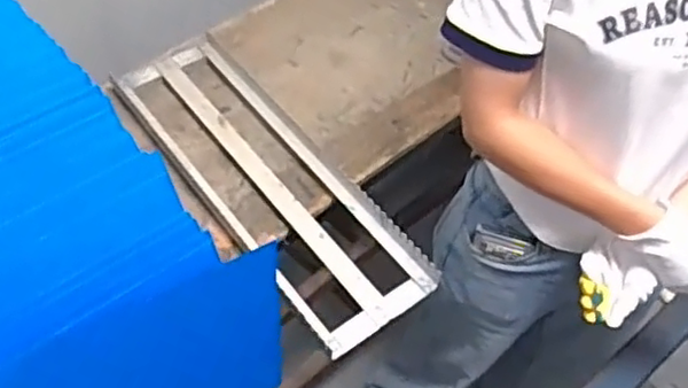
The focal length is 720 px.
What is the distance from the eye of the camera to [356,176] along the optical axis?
1.051 m

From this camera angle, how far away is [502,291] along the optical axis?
37.90 inches

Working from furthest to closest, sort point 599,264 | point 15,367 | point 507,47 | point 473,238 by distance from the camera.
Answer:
point 473,238 → point 599,264 → point 507,47 → point 15,367

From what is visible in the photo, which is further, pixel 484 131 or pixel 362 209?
pixel 362 209

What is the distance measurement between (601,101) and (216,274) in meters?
0.429

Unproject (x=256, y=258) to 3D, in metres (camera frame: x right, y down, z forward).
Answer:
(-0.088, 0.065, 0.723)

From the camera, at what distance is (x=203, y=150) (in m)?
1.057

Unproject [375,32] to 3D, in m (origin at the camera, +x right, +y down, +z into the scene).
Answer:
(0.055, -0.282, 1.263)

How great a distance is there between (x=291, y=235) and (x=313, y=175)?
0.094m

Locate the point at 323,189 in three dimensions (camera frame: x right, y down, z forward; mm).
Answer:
(-28, -6, 1015)

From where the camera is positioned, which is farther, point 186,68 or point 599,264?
point 186,68

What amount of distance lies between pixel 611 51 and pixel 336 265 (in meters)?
0.422

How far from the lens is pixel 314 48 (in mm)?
1220

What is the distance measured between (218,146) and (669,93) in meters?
0.607

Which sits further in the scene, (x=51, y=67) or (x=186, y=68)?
(x=186, y=68)

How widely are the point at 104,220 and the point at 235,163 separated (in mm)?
323

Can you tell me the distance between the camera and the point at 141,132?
1.041 m

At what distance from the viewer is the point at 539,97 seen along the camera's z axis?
79.7 centimetres

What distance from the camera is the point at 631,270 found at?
81.6cm

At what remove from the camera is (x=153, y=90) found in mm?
1124

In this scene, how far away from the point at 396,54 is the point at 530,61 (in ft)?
1.628

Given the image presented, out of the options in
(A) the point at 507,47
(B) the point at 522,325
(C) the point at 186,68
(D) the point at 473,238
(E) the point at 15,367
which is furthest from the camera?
(C) the point at 186,68

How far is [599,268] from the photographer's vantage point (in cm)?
83.1
